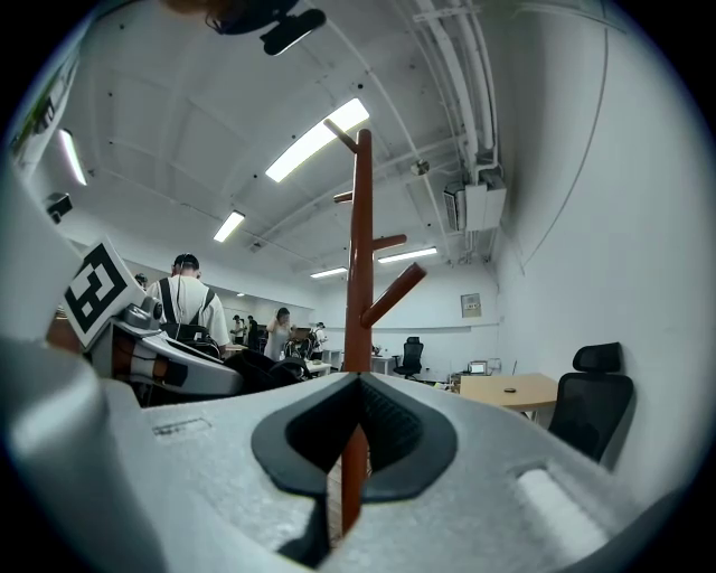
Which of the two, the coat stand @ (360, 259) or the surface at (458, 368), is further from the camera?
surface at (458, 368)
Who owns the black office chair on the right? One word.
Unknown
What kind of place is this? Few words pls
A white-walled indoor workspace
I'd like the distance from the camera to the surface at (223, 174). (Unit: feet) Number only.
6.9
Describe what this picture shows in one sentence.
A fisheye view from a gripper with dark jaws around a reddish-brown wooden pole with angled pegs, with people, desks and office chairs in the background.
